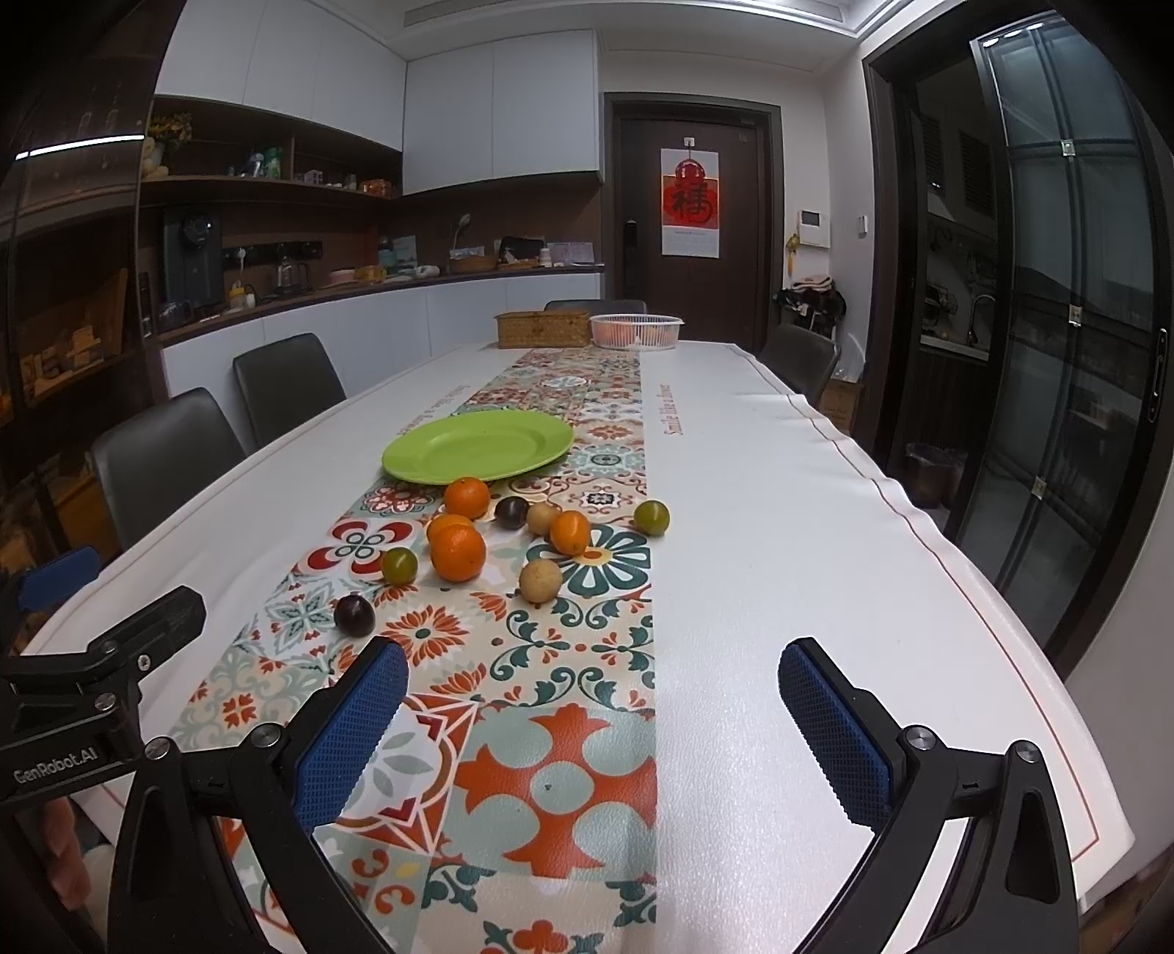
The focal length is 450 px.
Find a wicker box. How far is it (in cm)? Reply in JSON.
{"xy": [519, 329], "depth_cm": 118.7}
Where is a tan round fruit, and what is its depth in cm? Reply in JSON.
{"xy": [540, 581], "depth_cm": 28.0}
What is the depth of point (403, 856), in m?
0.14
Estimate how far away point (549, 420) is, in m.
0.55
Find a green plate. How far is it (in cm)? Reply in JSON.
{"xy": [491, 445], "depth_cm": 52.3}
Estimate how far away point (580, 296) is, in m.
2.01
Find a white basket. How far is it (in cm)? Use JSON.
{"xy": [621, 332], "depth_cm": 112.7}
